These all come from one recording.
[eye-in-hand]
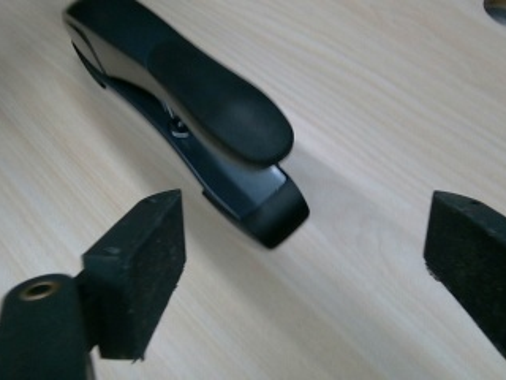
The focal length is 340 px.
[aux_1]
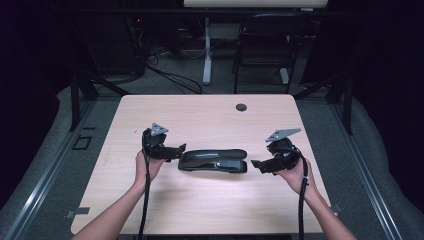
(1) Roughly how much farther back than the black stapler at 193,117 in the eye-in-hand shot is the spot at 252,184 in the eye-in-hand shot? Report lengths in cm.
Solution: 6.9
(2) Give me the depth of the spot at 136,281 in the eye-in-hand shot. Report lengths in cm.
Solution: 6.9
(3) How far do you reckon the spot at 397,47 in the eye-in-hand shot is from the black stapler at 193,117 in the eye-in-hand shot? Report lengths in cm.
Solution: 21.9
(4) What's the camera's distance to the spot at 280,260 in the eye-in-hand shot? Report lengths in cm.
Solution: 22.2
